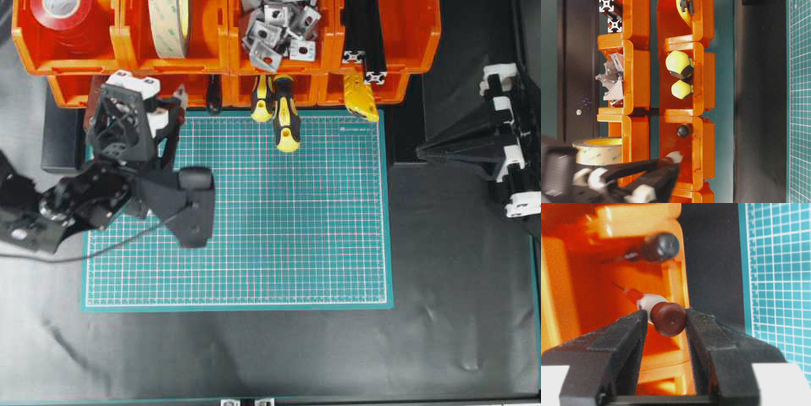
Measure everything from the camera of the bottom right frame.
Q: Say the depth of the red screwdriver at [667, 317].
A: 0.140 m
Q: what depth is pixel [661, 328] at
A: 0.141 m
Q: From the camera's point of view, how much farther is pixel [744, 232] than pixel [654, 352]?
A: 0.115 m
Q: depth from camera for pixel [645, 292]
A: 0.276 m
Q: Give me the depth of pixel [715, 308].
A: 0.372 m
Q: Say which is more distant from the camera: pixel [581, 241] or pixel [691, 211].
A: Pixel [691, 211]
Q: Calculate the distance from pixel [645, 292] to the red screwdriver at [667, 317].
A: 0.139 m
